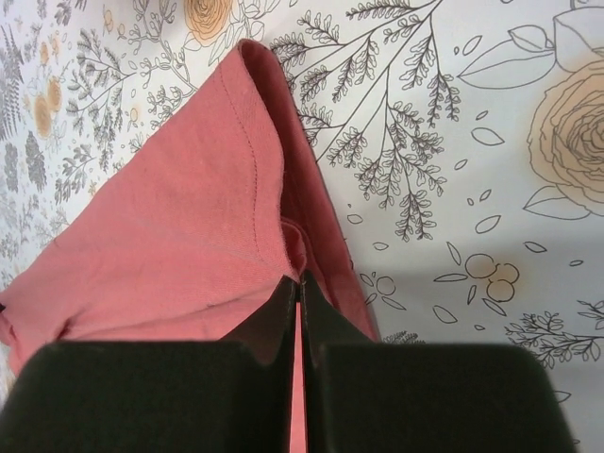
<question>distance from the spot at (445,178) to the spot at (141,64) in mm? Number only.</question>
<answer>204</answer>
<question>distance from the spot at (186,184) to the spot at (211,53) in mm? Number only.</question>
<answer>69</answer>
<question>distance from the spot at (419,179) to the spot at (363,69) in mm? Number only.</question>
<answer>46</answer>
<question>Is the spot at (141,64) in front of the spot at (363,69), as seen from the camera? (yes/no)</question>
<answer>No.</answer>
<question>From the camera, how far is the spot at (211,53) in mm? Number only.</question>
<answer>188</answer>
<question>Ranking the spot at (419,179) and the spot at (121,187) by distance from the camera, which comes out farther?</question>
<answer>spot at (121,187)</answer>
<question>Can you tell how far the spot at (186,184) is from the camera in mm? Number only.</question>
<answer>203</answer>
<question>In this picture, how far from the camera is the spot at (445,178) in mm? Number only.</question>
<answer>125</answer>
